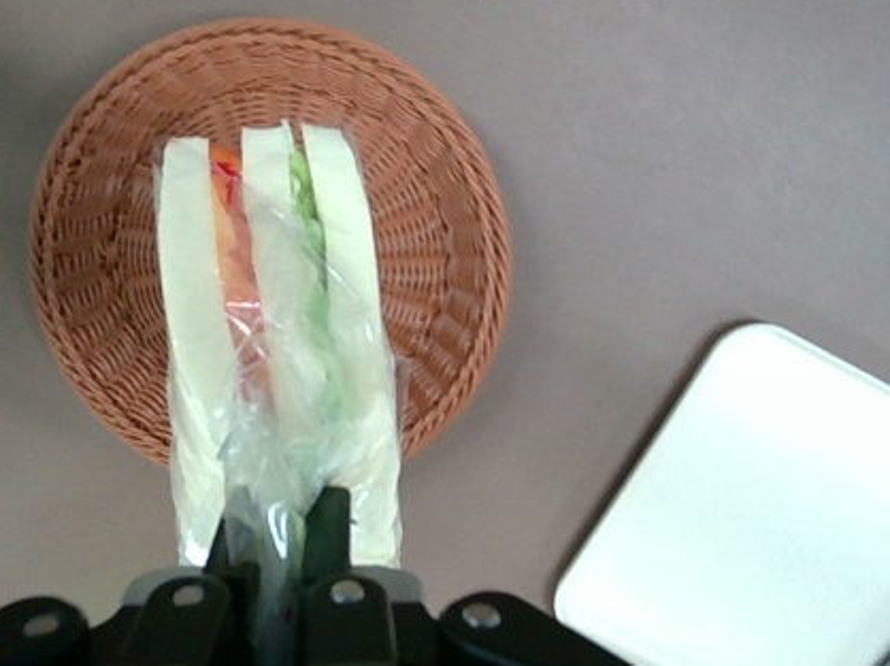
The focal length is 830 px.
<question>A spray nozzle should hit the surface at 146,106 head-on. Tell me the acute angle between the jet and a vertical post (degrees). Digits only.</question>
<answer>55</answer>
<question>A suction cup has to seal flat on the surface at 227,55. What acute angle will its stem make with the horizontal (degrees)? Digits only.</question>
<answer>34</answer>
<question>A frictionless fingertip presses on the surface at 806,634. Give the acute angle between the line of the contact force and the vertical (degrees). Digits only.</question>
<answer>1</answer>
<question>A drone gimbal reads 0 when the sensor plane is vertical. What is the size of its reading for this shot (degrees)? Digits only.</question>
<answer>72</answer>
